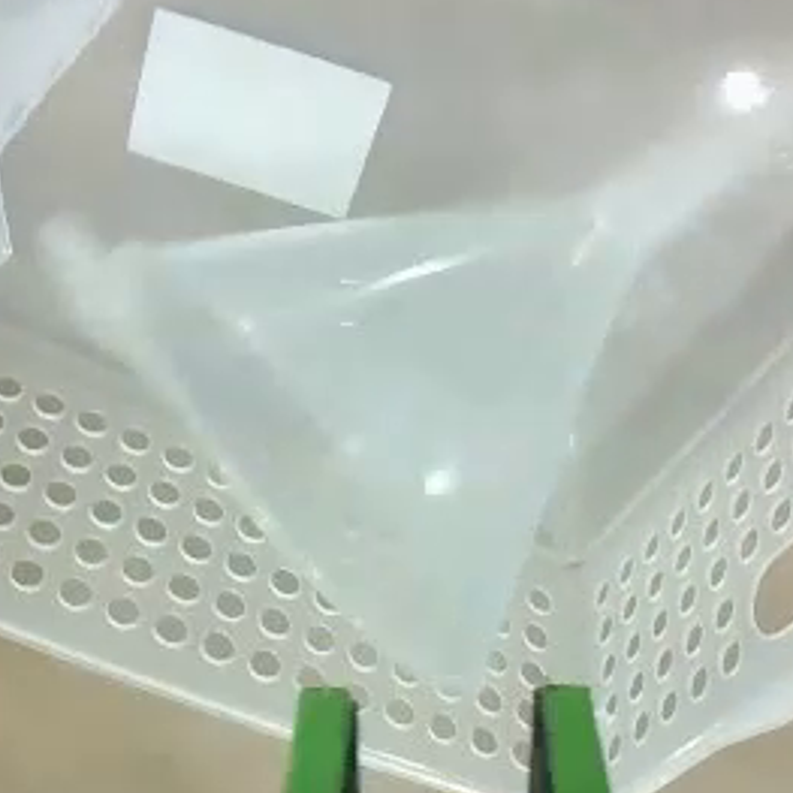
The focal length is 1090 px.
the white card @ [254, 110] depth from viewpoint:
22.2 centimetres
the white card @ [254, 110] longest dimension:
5.2 centimetres
